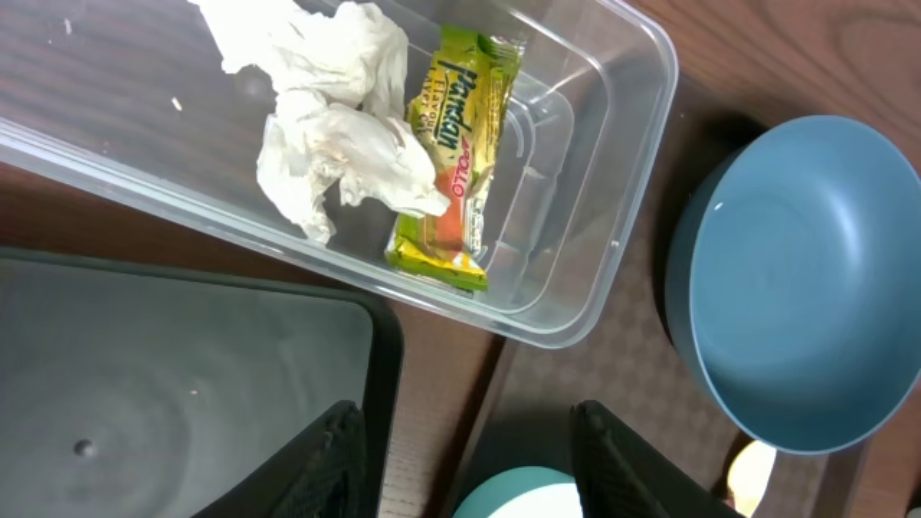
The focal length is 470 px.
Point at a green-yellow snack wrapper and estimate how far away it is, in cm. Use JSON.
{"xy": [455, 115], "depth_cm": 23.2}
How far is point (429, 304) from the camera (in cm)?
15.8
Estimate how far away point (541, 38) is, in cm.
20.4
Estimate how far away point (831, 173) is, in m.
0.30
